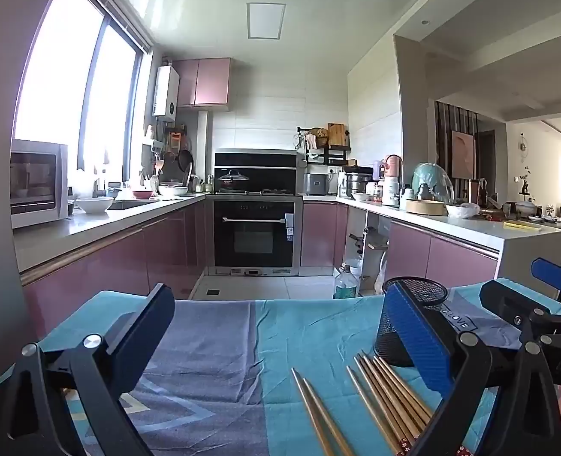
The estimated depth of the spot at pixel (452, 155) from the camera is 316cm.
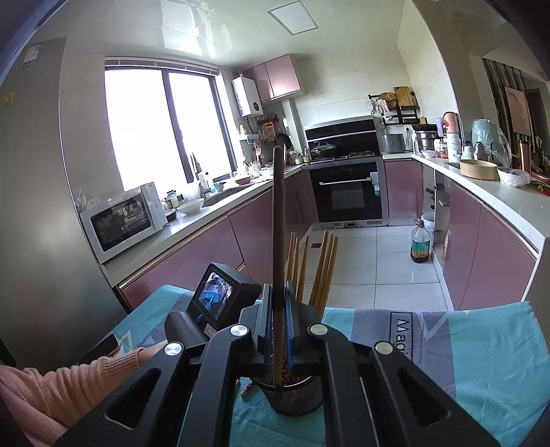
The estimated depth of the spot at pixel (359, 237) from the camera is 213cm.
